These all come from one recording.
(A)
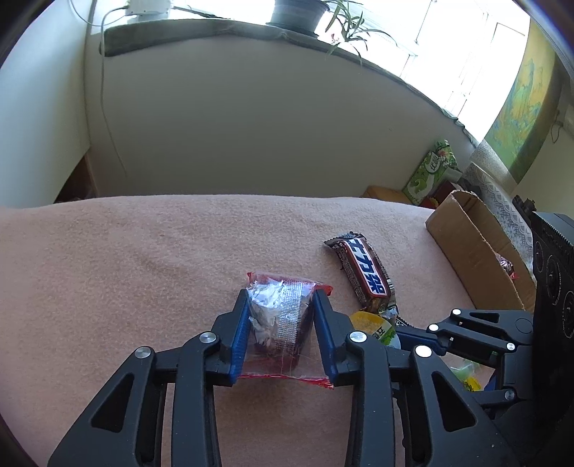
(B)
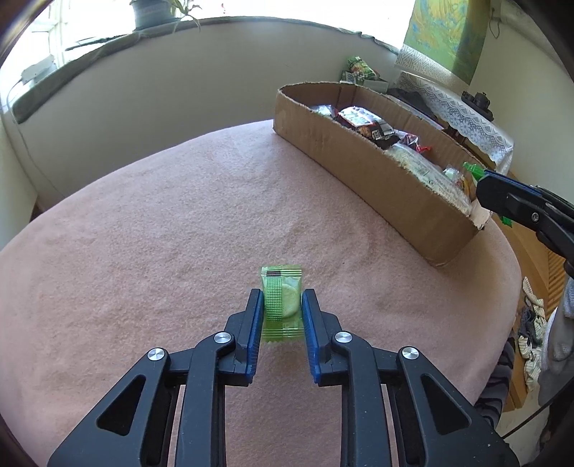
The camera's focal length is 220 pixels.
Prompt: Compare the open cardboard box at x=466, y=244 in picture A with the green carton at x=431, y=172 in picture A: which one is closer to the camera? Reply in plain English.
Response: Comparing the open cardboard box at x=466, y=244 in picture A with the green carton at x=431, y=172 in picture A, the nearer to the camera is the open cardboard box.

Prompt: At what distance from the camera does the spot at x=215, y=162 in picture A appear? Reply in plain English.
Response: From the lens, the spot at x=215, y=162 in picture A is about 22.2 inches away.

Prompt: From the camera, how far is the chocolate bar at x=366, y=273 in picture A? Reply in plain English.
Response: The chocolate bar at x=366, y=273 in picture A lies at roughly 6.1 inches from the camera.

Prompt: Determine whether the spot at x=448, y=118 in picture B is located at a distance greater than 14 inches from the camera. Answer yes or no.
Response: Yes.

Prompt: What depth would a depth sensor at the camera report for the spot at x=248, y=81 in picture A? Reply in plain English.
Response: The spot at x=248, y=81 in picture A has a depth from the camera of 16.3 inches.

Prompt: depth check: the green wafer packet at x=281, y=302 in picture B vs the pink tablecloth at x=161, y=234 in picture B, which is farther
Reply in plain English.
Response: Comparing the green wafer packet at x=281, y=302 in picture B with the pink tablecloth at x=161, y=234 in picture B, the object at greater depth is the pink tablecloth.

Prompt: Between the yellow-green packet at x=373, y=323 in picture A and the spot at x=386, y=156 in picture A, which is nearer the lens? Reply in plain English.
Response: Comparing the spot at x=386, y=156 in picture A and the yellow-green packet at x=373, y=323 in picture A, the smaller distance from the camera belongs to the yellow-green packet at x=373, y=323 in picture A.

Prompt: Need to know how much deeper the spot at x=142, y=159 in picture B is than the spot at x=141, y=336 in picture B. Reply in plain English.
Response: The extra depth of the spot at x=142, y=159 in picture B over the spot at x=141, y=336 in picture B is 4.2 inches.

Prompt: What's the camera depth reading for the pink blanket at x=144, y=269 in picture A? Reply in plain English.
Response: From where the picture was taken, the pink blanket at x=144, y=269 in picture A is about 5.0 inches away.

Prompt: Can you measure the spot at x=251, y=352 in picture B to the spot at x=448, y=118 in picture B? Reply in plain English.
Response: The spot at x=251, y=352 in picture B and the spot at x=448, y=118 in picture B sit about 48.4 inches from each other.

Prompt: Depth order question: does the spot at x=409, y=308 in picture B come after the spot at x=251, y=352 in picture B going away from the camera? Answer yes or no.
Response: Yes.

